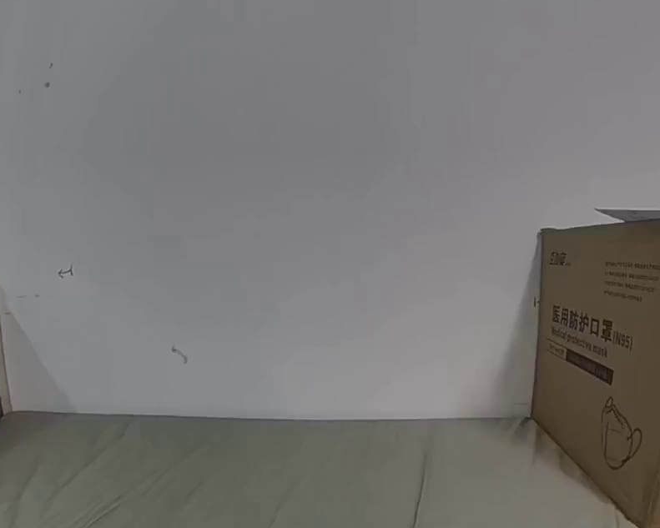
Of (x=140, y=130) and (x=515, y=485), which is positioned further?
(x=140, y=130)

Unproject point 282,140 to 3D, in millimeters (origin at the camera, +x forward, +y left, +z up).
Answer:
(1158, 119, 308)

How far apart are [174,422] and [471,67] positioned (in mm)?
1170

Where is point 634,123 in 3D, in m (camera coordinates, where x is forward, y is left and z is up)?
(1.092, -0.810, 0.415)

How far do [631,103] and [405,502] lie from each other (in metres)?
1.165

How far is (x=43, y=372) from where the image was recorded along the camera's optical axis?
119.4 cm

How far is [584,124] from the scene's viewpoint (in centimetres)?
110.7

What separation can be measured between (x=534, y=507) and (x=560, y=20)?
1.202 m

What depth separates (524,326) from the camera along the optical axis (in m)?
1.143

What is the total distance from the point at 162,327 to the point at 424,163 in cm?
78.1

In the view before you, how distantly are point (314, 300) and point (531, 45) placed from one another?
88.2cm

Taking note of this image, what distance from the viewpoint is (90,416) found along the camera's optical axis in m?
1.134

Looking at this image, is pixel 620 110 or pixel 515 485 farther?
pixel 620 110

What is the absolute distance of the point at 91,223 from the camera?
118.5 cm

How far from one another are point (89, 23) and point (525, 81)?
3.960ft

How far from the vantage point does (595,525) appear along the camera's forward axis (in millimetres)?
588

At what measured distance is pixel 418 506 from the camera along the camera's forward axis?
27.41 inches

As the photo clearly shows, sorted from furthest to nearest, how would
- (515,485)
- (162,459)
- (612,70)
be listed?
(612,70) → (162,459) → (515,485)

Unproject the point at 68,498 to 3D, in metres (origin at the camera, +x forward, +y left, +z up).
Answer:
(0.693, 0.479, -0.394)

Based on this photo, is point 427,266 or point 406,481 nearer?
point 406,481

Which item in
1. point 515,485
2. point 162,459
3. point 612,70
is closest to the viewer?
point 515,485

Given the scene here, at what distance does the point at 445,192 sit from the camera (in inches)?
45.00

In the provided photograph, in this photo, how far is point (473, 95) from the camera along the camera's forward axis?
1128mm
